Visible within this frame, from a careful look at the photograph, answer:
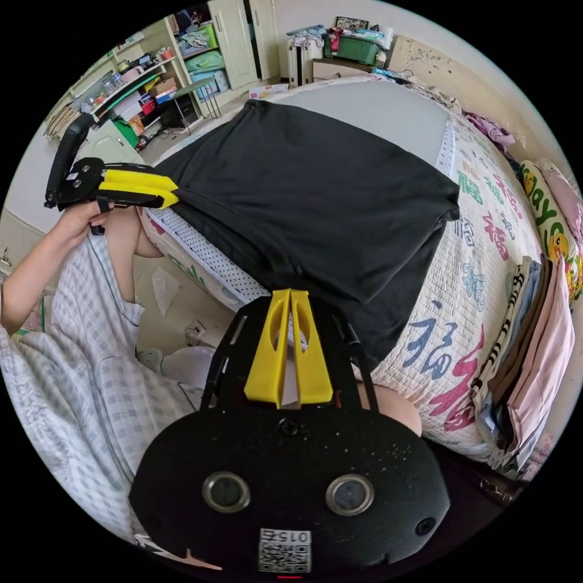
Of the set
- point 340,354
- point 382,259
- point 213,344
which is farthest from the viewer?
point 213,344

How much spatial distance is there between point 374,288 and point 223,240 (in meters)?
0.230

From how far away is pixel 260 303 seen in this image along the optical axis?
10.3 cm

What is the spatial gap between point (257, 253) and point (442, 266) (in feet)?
1.072

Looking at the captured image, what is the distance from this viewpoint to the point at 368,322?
219 millimetres

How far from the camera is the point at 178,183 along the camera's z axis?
0.799 feet

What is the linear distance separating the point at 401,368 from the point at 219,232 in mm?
353

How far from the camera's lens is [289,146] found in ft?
0.827

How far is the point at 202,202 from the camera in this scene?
0.234 m

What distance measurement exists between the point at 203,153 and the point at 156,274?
0.988m

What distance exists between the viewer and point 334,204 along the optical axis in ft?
0.763

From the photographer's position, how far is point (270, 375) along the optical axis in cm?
6.6

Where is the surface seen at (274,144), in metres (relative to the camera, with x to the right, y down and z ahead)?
(-0.037, -0.294, 0.254)

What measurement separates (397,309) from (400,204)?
17.1cm

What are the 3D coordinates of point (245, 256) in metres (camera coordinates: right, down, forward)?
(-0.070, -0.059, 0.238)

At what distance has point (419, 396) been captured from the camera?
8.68 inches

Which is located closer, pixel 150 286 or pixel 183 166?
pixel 183 166

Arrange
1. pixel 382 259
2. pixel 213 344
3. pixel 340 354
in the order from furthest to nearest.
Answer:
pixel 213 344, pixel 382 259, pixel 340 354

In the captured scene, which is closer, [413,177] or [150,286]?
[413,177]

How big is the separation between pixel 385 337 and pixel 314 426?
216mm

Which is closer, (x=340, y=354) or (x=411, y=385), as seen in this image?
(x=340, y=354)

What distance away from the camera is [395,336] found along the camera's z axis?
22.2 cm

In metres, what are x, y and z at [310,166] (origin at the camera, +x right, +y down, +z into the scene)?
(0.027, -0.221, 0.242)
